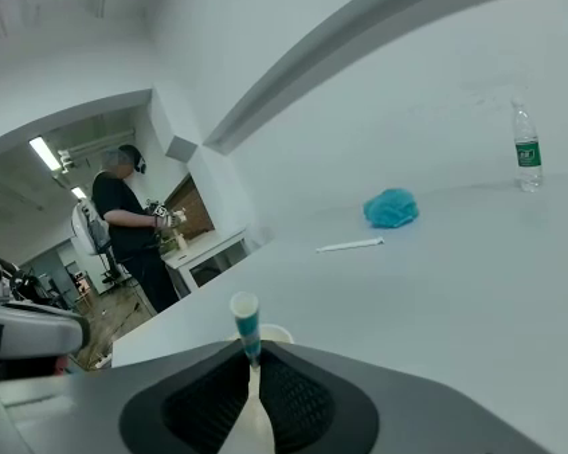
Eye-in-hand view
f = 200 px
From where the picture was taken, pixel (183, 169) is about 2.1 metres away.
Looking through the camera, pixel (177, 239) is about 1.4 metres away.
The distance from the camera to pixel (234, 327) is 0.3 metres.
